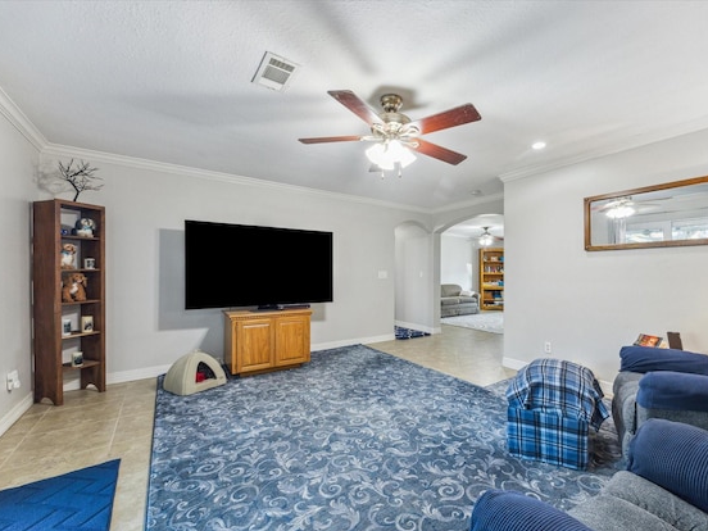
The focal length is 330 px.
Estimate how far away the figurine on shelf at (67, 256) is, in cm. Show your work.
Opposite edges: (69, 242), (68, 269)
True span ≈ 25.8 cm
Span in pixels = √((69 - 68)² + (269 - 242)²) = 27 px
Distance from the camera = focal length · true span / span in pixels = 330 · 25.8 / 27 = 315.3 cm
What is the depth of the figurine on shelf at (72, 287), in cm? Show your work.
Opposite edges: (74, 272), (74, 302)
True span ≈ 28.3 cm
Span in pixels = 302 - 272 = 30 px
Distance from the camera = focal length · true span / span in pixels = 330 · 28.3 / 30 = 311.3 cm
